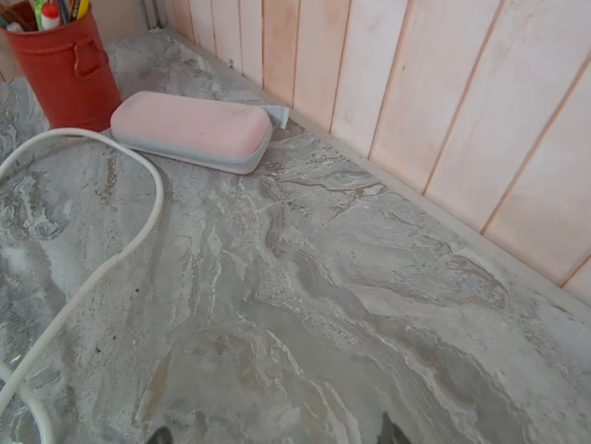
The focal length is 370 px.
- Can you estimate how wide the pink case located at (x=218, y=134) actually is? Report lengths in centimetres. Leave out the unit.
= 6.9
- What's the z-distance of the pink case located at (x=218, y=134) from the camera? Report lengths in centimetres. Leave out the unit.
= 38.1
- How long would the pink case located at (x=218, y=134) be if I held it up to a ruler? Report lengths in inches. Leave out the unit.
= 6.8
